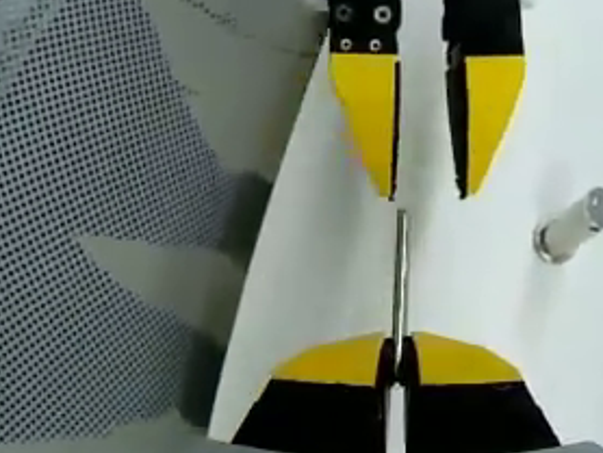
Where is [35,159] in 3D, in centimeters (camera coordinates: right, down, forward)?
(-12.9, -2.5, 19.4)

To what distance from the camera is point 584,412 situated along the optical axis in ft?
0.655

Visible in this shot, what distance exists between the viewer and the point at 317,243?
0.252 metres

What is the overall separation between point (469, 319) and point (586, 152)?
12.6 cm

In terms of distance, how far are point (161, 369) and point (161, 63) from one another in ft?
0.595

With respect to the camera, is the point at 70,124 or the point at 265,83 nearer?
the point at 70,124

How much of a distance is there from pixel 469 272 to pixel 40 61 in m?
0.242

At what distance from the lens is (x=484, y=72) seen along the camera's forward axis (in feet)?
0.411

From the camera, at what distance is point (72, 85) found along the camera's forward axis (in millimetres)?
202

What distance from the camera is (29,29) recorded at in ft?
0.571

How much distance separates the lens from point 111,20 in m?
0.209

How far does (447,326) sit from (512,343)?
0.119ft

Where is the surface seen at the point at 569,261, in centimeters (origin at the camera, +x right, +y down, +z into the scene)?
(14.5, 2.5, 22.4)

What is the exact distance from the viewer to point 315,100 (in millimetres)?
278

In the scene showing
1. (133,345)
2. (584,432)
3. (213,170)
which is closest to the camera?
(584,432)

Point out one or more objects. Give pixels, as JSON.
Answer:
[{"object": "cotter pin", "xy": [400, 261]}]

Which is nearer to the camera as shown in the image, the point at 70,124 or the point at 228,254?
the point at 70,124

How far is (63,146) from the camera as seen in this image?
0.676ft
